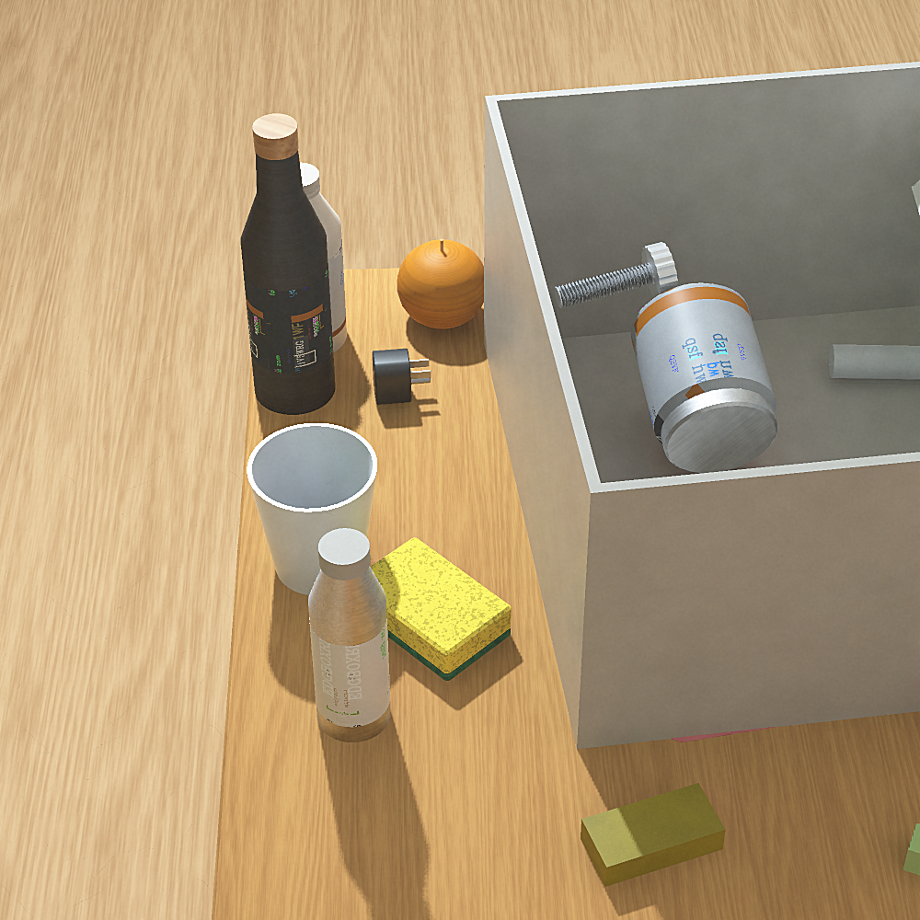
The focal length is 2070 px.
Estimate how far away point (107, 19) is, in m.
3.706
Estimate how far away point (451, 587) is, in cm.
134.8
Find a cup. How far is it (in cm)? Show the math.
Location: (310, 482)
Endpoints: (261, 522), (374, 488)
Span in the image = √((374 − 261)² + (522 − 488)²) = 118 px
Physical span ≈ 7.7 cm
Depth = focal length × physical span ÷ span in the image = 2070 × 7.7 ÷ 118 = 135.1 cm
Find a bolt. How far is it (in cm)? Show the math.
Location: (649, 274)
Endpoints: (580, 303), (673, 261)
Span in the image = √((673 − 580)² + (303 − 261)²) = 102 px
Physical span ≈ 7.0 cm
Depth = focal length × physical span ÷ span in the image = 2070 × 7.0 ÷ 102 = 142.1 cm
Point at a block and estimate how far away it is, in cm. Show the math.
Location: (652, 834)
Endpoints: (589, 854), (716, 813)
Span in the image = √((716 − 589)² + (854 − 813)²) = 133 px
Physical span ≈ 8.0 cm
Depth = focal length × physical span ÷ span in the image = 2070 × 8.0 ÷ 133 = 124.5 cm
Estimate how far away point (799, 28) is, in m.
3.676
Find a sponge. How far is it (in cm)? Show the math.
Location: (439, 609)
Endpoints: (404, 648), (462, 571)
Span in the image = √((462 − 404)² + (648 − 571)²) = 96 px
Physical span ≈ 6.4 cm
Depth = focal length × physical span ÷ span in the image = 2070 × 6.4 ÷ 96 = 138.0 cm
